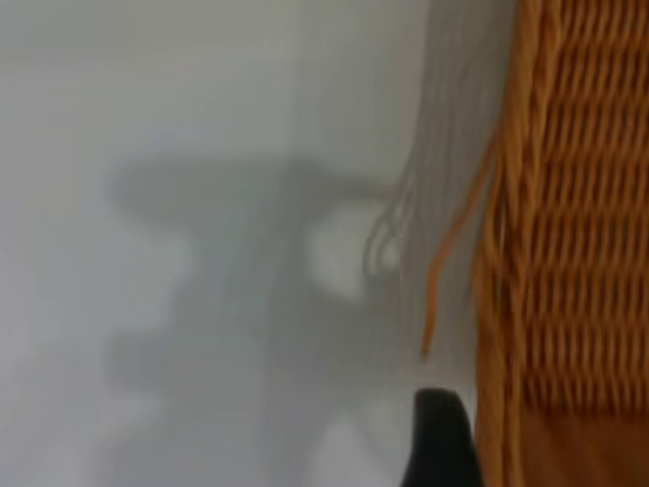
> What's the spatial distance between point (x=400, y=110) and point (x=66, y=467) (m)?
I get 0.221 meters.
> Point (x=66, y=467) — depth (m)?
Roughly 0.322 meters from the viewpoint.
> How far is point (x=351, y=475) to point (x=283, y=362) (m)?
Just about 0.062 meters.
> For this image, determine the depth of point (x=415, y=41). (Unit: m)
0.334 meters, roughly.
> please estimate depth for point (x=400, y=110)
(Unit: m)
The depth is 0.333 meters.
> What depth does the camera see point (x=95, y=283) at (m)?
Roughly 0.323 meters from the viewpoint.
